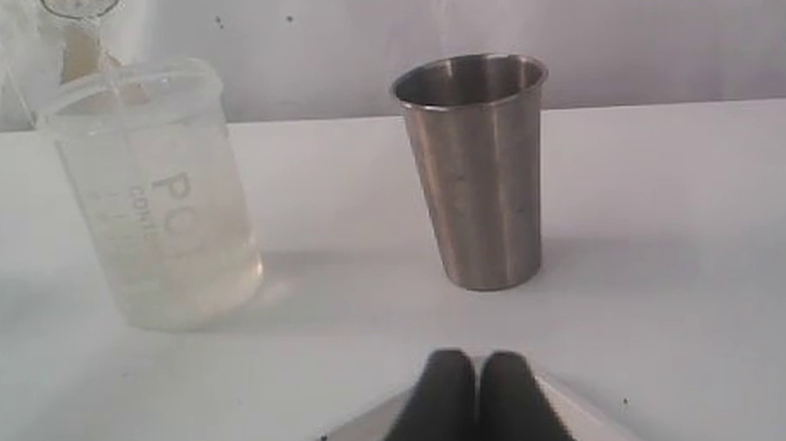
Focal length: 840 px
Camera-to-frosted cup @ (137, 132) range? 448 millimeters
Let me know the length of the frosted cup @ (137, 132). 159 millimeters
